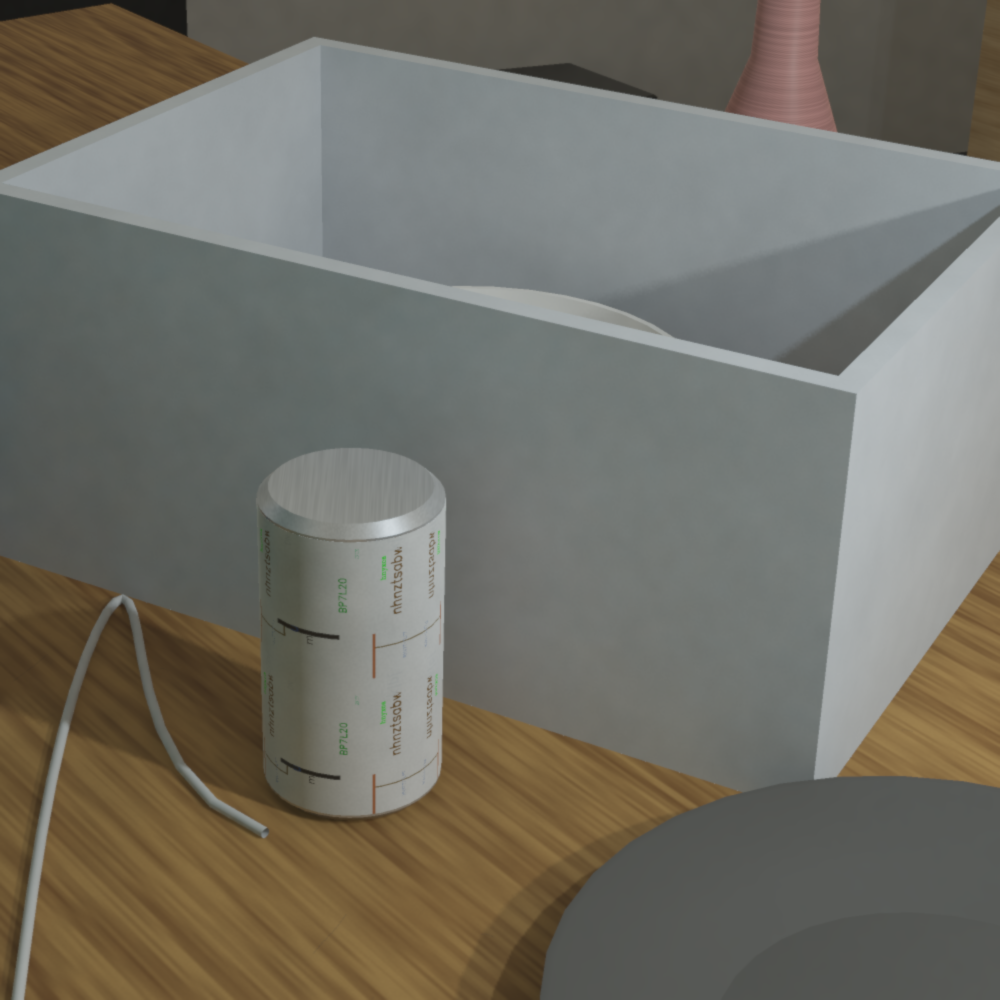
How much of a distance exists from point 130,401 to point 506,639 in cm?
18.4

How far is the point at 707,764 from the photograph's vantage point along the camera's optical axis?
826 millimetres

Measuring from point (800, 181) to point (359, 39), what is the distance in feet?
9.681

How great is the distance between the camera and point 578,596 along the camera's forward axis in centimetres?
82.4

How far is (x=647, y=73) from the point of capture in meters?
4.090

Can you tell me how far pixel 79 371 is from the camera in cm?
90.1

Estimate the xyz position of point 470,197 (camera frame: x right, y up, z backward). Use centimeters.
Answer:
(-1.4, 14.7, -107.6)

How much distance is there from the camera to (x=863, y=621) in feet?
2.670

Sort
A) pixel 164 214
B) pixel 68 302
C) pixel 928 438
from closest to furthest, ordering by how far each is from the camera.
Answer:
pixel 928 438 < pixel 68 302 < pixel 164 214

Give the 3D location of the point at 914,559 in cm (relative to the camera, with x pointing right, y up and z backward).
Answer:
(16.1, -2.3, -86.0)

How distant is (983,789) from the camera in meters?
0.789

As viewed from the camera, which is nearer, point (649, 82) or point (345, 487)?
point (345, 487)

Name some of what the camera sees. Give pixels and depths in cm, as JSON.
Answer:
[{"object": "can", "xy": [351, 631], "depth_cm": 76.0}]

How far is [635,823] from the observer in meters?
0.804

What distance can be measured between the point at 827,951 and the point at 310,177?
52.3 centimetres

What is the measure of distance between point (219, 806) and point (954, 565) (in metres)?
0.328

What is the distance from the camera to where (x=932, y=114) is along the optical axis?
4380 millimetres

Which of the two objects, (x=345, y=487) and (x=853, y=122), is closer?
(x=345, y=487)
